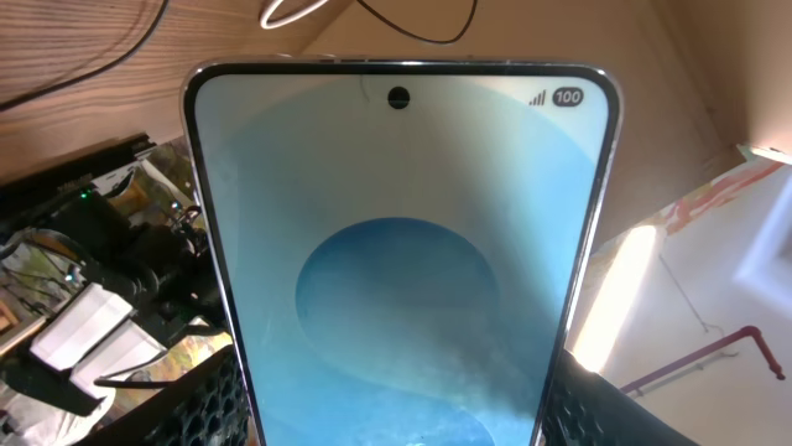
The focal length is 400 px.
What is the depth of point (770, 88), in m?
0.65
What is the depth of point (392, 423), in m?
0.09
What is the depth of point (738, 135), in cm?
78.5
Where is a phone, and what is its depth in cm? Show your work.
Position in the image: (400, 177)
Opposite edges: (213, 252), (587, 252)
Size in the image = 587 - 213 = 374 px
Real size ≈ 7.0 cm
Distance = focal length * real size / size in the image = 400 * 7.0 / 374 = 7.5 cm
